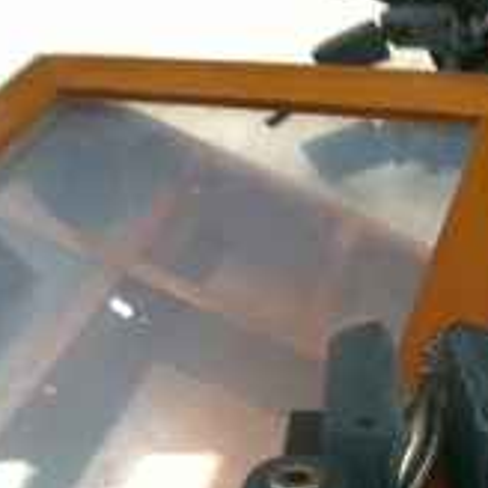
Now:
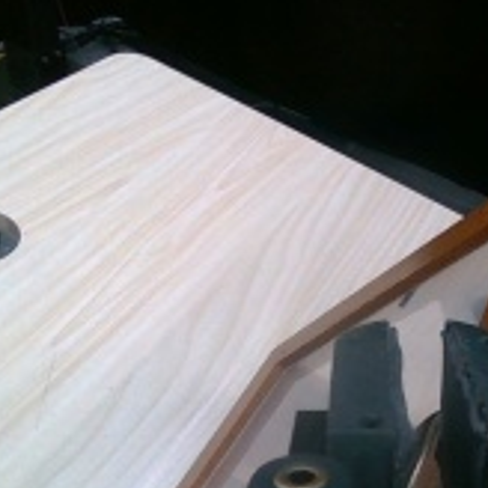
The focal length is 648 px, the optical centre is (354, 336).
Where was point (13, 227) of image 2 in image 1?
out of view
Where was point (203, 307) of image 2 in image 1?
out of view
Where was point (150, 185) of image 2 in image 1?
out of view
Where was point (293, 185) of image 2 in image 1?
out of view
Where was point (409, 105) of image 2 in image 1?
out of view
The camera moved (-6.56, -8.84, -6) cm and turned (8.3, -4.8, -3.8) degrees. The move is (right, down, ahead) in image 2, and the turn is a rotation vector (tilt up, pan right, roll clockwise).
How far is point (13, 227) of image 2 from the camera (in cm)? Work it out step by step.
Same point in image 1: out of view, so can't triangulate
Depth by eye: about 41.3 cm
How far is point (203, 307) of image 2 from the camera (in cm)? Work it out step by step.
Same point in image 1: out of view, so can't triangulate
Depth by eye: about 40.9 cm
